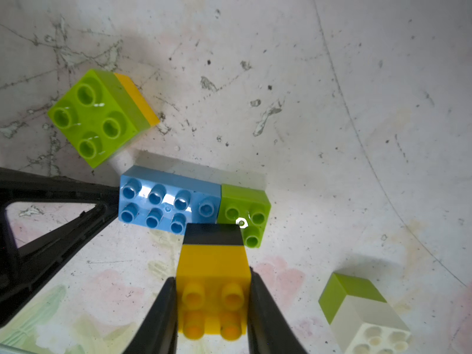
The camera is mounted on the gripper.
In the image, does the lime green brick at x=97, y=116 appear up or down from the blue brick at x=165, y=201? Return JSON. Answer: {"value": "up"}
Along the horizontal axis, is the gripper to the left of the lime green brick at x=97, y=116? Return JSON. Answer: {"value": false}
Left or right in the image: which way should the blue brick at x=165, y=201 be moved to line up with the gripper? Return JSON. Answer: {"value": "right"}
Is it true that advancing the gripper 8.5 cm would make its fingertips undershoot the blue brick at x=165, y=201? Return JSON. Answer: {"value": false}
